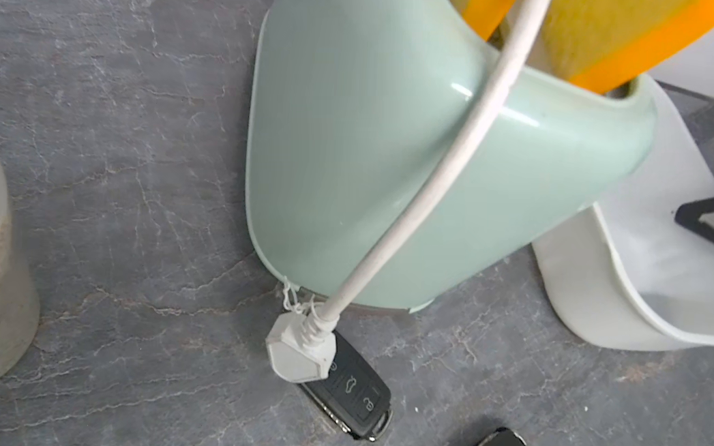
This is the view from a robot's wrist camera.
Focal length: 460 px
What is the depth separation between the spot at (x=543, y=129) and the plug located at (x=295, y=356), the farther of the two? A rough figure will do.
About 4 centimetres

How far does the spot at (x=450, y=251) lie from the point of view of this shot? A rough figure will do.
About 22 centimetres

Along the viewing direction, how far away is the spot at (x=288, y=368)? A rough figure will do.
About 22 centimetres

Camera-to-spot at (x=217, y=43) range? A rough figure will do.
About 32 centimetres

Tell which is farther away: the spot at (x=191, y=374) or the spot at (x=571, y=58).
The spot at (x=191, y=374)

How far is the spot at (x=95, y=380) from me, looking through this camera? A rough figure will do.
About 20 centimetres

